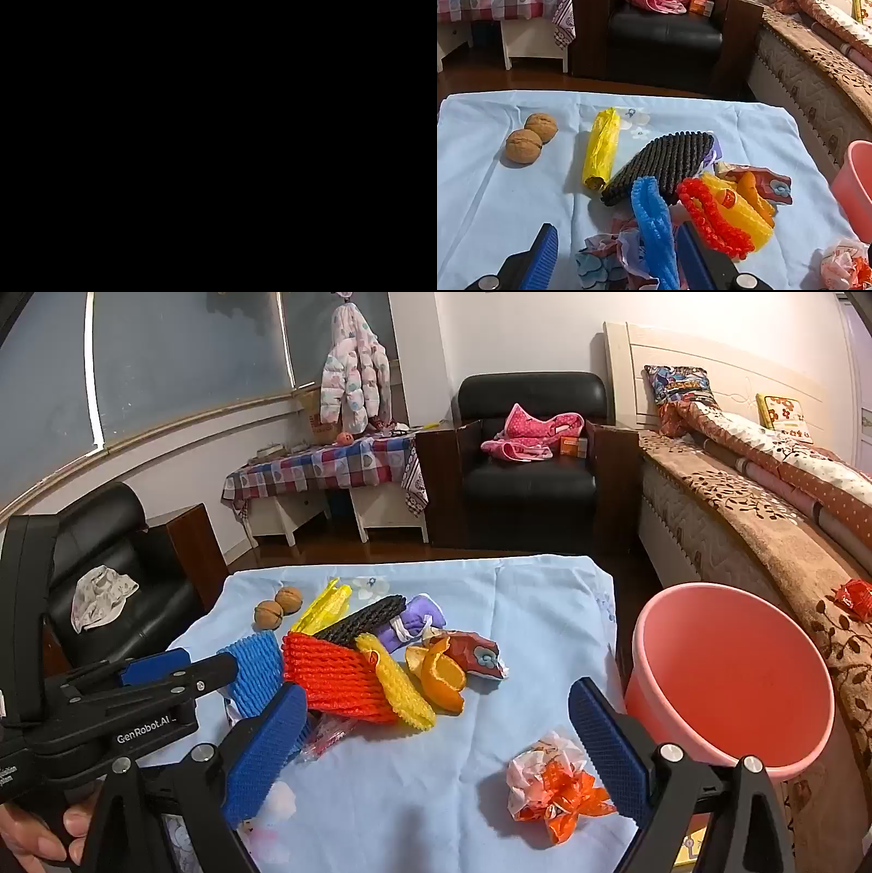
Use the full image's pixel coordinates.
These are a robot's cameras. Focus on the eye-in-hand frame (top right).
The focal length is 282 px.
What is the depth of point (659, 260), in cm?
13.1
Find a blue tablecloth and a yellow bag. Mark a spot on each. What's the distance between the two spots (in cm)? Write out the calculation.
Blue tablecloth: at (447, 195), depth ≈ 24.0 cm
Yellow bag: at (600, 148), depth ≈ 26.8 cm
Offset in the image plane ≈ 15.9 cm
Depth offset = 26.8 - 24.0 = 2.8 cm
Distance = √(offset in the image plane² + depth offset²) = √(15.9² + 2.8²) = 16.1 cm
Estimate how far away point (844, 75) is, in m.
0.642
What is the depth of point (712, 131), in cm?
34.6
